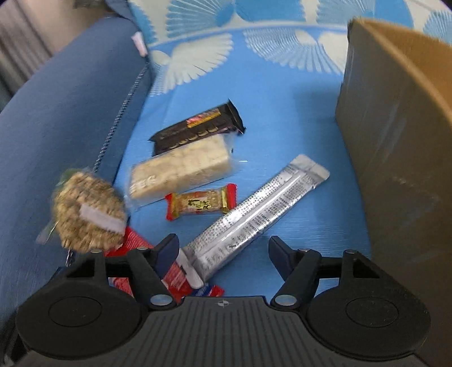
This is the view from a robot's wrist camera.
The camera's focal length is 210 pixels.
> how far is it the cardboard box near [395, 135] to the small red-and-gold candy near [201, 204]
6.7 inches.
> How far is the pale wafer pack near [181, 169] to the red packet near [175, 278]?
4.0 inches.
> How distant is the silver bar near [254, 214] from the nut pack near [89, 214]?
5.9 inches.
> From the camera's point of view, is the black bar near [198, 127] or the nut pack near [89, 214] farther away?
The black bar.
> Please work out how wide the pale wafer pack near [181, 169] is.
1.8 inches.
